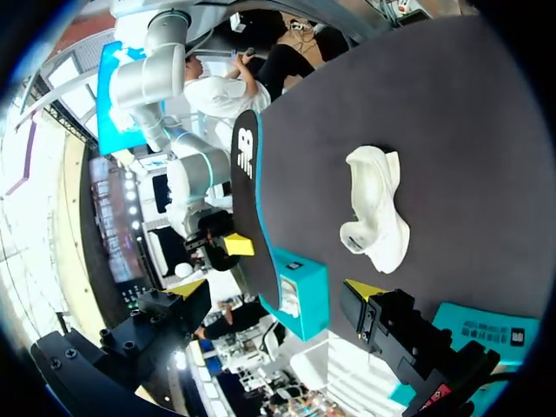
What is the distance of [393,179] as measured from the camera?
0.325 metres

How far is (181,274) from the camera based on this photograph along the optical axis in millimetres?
4692

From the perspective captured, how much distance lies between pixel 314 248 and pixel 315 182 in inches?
9.30

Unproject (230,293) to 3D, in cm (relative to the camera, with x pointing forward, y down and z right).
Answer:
(175.9, 84.5, -47.8)

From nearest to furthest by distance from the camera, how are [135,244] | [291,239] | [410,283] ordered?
[410,283], [291,239], [135,244]

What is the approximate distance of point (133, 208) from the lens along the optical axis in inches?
177.69

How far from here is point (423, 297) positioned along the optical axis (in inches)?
12.07

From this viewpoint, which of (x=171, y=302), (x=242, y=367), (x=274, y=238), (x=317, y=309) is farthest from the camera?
(x=242, y=367)

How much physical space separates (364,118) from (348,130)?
59 millimetres

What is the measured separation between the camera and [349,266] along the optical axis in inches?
20.43

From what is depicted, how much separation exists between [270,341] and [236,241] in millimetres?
2015

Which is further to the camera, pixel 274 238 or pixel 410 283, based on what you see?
pixel 274 238

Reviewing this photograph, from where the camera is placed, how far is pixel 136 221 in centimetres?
456.2

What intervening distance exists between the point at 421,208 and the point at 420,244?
3.28 inches

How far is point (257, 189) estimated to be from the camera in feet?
0.611

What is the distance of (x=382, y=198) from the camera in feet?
0.974

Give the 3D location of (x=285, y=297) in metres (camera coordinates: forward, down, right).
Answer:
(0.748, 0.373, 0.040)

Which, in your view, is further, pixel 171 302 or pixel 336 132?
pixel 336 132

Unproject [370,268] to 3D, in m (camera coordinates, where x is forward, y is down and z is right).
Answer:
(0.451, 0.155, 0.264)

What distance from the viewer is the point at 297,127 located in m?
0.578

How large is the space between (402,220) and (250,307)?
6.754ft

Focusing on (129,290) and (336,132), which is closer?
(336,132)

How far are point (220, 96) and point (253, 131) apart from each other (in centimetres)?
95.3
